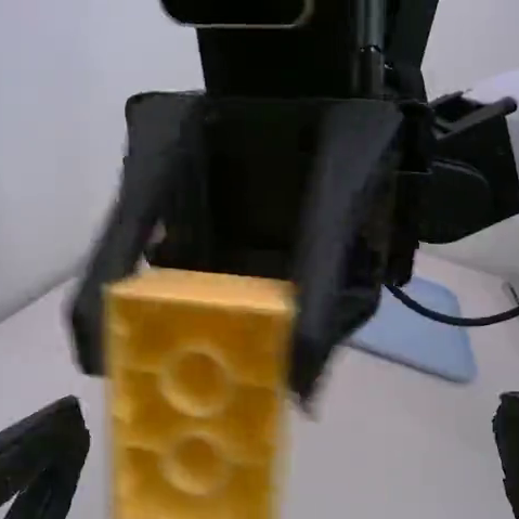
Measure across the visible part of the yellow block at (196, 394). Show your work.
Actual size ≈ 2.9 cm
Edges: (112, 394), (284, 394)
Size in pixels = 284 − 112 = 172 px
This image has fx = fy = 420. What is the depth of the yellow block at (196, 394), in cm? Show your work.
Distance from the camera = focal length × actual size ÷ size in pixels = 420 × 2.9 ÷ 172 = 7.1 cm
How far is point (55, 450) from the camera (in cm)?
8.2
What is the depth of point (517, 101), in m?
0.204
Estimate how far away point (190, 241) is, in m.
0.128
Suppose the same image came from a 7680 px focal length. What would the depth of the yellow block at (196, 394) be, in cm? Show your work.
Distance from the camera = focal length × actual size ÷ size in pixels = 7680 × 2.9 ÷ 172 = 129.5 cm
